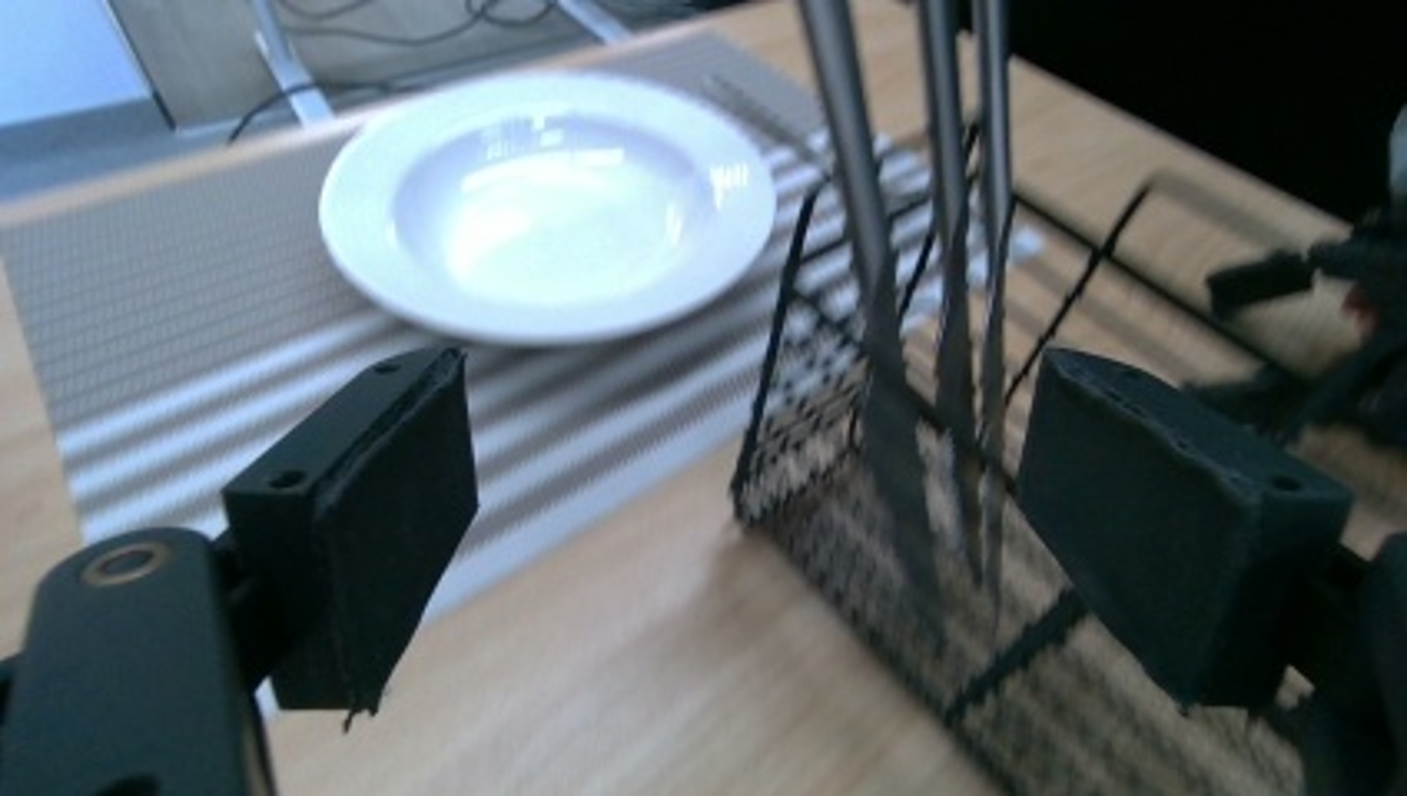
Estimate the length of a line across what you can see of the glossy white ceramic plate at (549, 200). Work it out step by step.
True size ≈ 20.5 cm
Edge pixels: (320, 207), (774, 207)
Size in pixels = 774 - 320 = 454 px
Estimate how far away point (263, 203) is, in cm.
37.2
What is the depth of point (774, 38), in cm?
52.8
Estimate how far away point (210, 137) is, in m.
1.437
